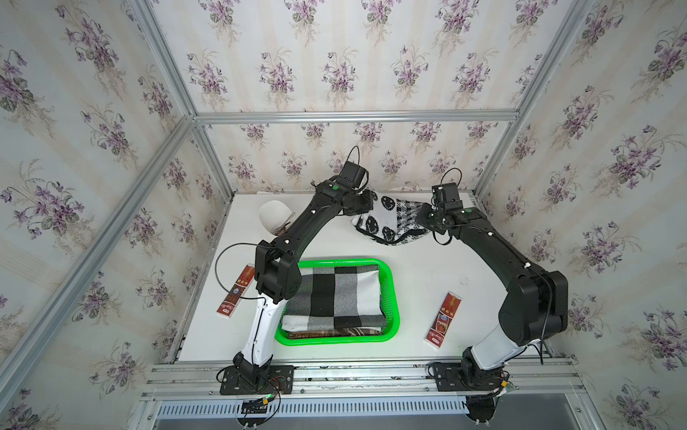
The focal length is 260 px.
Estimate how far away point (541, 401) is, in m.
0.723
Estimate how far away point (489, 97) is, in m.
0.942
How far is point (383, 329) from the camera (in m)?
0.794
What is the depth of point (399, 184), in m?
1.240
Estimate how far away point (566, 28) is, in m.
0.758
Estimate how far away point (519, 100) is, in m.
0.943
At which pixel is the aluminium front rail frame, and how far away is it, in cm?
(550, 388), 74.4 cm
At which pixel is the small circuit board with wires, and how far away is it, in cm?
(259, 406), 72.7 cm
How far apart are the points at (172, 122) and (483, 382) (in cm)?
122.0
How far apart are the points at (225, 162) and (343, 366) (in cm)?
92.7
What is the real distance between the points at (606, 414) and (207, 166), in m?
1.512
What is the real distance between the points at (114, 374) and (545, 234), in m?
1.321
